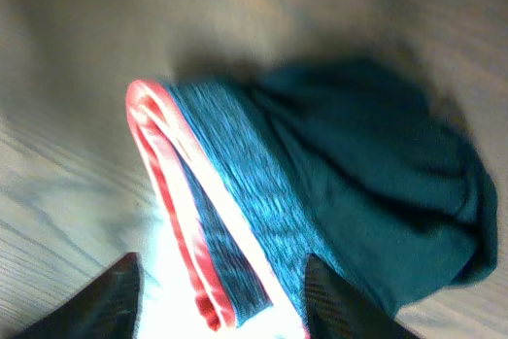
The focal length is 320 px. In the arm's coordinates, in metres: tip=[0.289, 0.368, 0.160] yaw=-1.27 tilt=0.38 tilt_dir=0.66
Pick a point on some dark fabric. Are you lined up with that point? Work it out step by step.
Dark fabric: at (357, 183)
Spot straight below the gripper: (246, 205)
Gap right in the image ≈ 0.077 m
Gap up in the image ≈ 0.011 m
Image right, in the arm's axes = (cos(yaw), sin(yaw)) = (cos(-1.27), sin(-1.27)) = (0.296, -0.955)
Image up, in the arm's axes = (-sin(yaw), cos(yaw)) = (0.955, 0.296)
Move = gap right · image right + gap up · image up = 0.077 · (0.296, -0.955) + 0.011 · (0.955, 0.296) = (0.033, -0.070) m
Goal = tip + move = (0.289, 0.368) + (0.033, -0.070) = (0.322, 0.298) m
Distance to move = √(0.033² + (-0.070)²) = 0.077 m
Lined up (within 0.02 m)? 0.077 ≥ 0.02, so no
